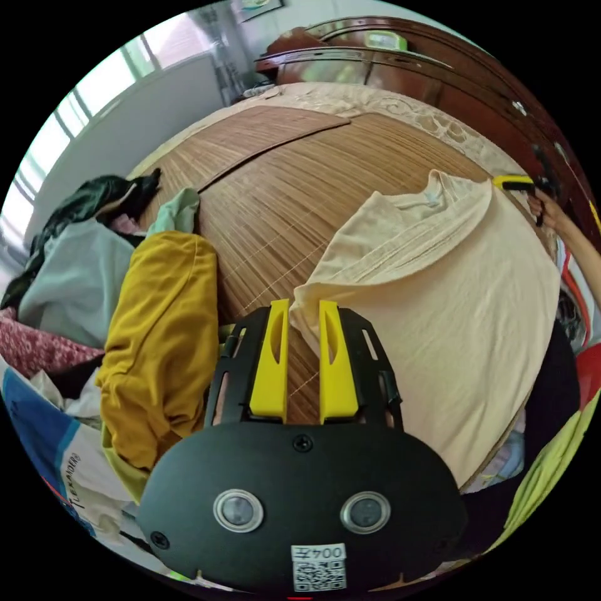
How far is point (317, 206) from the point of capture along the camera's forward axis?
0.303 m

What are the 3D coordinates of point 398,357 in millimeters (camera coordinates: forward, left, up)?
(203, -123, -68)

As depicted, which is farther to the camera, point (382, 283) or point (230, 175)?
point (230, 175)

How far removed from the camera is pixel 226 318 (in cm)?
25.9

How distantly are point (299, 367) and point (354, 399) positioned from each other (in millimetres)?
172

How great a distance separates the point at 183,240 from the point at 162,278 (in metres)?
0.104

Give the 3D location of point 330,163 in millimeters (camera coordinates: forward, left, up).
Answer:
(345, -65, 342)

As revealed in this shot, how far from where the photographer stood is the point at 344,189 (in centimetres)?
31.2

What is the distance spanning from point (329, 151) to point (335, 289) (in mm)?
416

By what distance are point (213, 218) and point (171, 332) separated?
28.4 cm

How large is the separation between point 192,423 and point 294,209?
366mm

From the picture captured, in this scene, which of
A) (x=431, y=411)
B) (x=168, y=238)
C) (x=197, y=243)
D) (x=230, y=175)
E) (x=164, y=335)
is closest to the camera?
(x=164, y=335)

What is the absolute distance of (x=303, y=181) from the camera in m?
0.330

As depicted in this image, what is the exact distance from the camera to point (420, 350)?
0.202 meters

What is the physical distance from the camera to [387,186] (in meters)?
0.308

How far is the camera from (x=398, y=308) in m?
0.223

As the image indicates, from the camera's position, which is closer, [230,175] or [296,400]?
[296,400]

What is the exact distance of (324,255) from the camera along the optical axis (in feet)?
0.858

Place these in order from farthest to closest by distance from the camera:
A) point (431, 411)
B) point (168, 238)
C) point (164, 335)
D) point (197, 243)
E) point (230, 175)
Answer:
1. point (230, 175)
2. point (197, 243)
3. point (168, 238)
4. point (431, 411)
5. point (164, 335)

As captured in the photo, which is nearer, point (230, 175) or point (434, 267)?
point (434, 267)

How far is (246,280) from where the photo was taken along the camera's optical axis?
0.274 meters

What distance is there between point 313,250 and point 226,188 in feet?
0.961

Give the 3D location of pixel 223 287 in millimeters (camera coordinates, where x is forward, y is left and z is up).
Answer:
(277, 134, 30)
